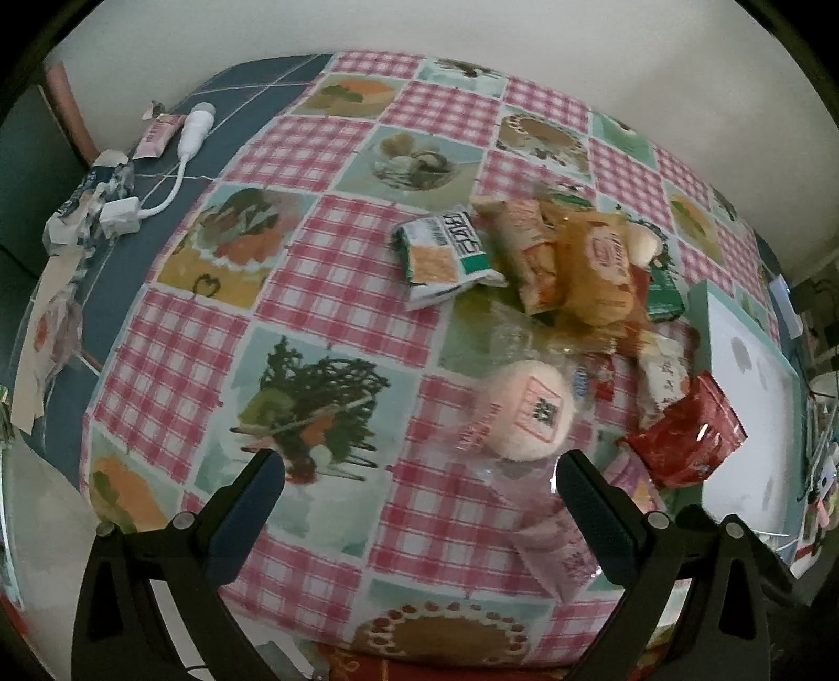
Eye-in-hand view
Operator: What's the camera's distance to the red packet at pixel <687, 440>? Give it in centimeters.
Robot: Depth: 14.3 centimeters.
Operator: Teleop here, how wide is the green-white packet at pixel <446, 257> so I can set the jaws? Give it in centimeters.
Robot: 5.3 centimeters, roughly.
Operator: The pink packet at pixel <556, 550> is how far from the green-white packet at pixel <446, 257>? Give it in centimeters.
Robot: Close to 18.4 centimeters.
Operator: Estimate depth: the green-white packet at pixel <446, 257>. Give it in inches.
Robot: It's roughly 7.7 inches from the lens.
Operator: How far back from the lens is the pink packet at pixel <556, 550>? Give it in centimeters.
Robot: Somewhere near 13.9 centimeters.
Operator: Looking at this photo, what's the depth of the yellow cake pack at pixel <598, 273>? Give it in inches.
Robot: Close to 6.2 inches.
